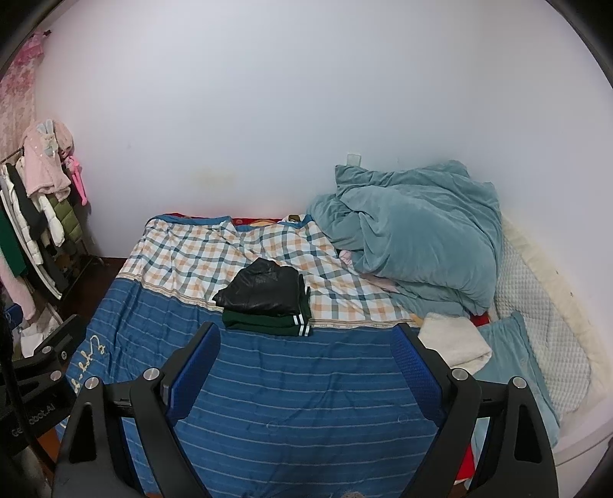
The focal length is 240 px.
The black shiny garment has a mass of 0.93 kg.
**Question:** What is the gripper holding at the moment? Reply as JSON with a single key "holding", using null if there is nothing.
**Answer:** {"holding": null}

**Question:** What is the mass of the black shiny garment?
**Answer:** 0.93 kg

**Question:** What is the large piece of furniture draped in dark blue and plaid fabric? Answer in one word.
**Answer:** Bed

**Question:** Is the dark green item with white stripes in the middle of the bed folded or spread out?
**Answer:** It is folded.

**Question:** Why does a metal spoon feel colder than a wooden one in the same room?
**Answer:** Metal conducts heat away from your hand faster than wood does.

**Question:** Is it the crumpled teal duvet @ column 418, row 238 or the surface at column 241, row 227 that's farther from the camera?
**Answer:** surface at column 241, row 227

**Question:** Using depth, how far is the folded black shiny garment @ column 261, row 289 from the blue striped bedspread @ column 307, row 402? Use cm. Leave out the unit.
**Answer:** 36

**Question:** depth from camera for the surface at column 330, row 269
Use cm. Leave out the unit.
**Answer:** 88

